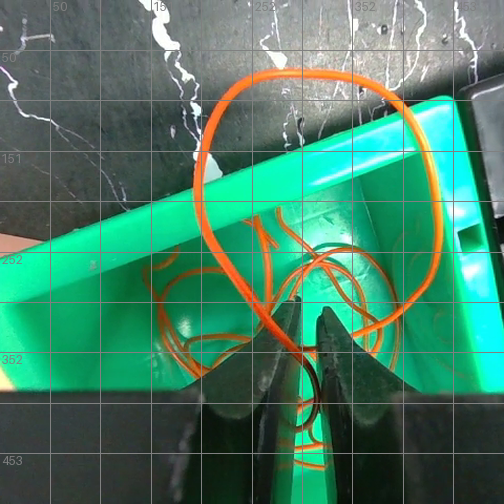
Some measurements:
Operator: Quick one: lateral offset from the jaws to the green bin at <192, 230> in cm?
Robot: 2.4 cm left
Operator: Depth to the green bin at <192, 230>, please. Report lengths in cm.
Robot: About 10.1 cm
